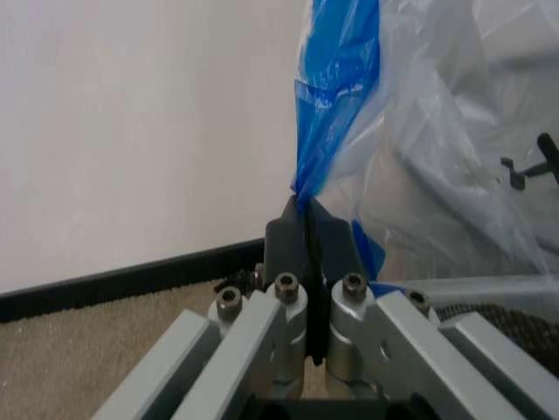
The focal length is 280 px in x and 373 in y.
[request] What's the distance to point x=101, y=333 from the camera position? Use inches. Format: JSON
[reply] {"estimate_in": 19.2}
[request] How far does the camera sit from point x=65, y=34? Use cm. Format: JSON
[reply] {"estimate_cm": 37.5}
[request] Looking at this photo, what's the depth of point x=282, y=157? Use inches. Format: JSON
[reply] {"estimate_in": 18.0}
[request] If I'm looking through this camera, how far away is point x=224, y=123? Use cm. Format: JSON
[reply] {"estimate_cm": 43.2}
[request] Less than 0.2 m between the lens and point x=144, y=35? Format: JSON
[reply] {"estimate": false}
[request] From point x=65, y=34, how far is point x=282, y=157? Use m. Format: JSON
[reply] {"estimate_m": 0.325}
